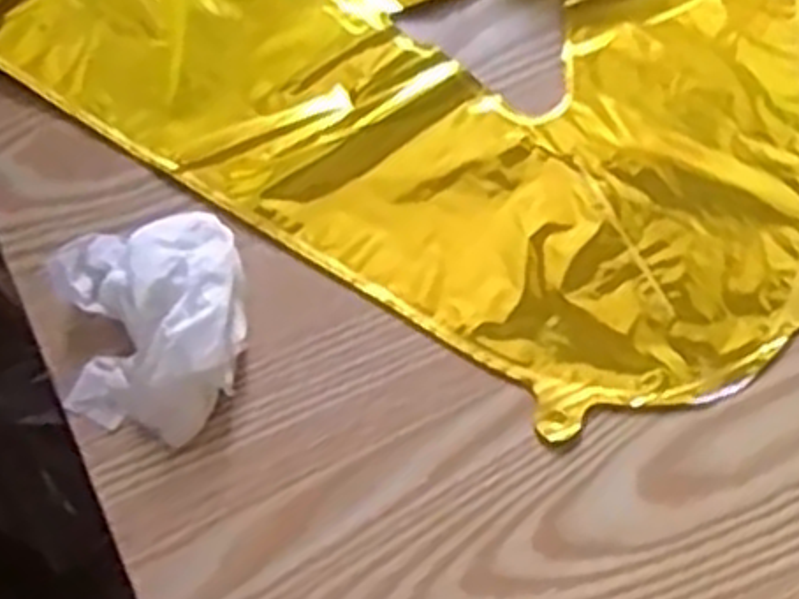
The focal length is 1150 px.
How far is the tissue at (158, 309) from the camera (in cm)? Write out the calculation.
Edges: (174, 214), (174, 448)
Actual size ≈ 7.9 cm
Apparent size = 448 - 214 = 234 px
Depth = focal length · actual size / apparent size = 1150 · 7.9 / 234 = 38.8 cm
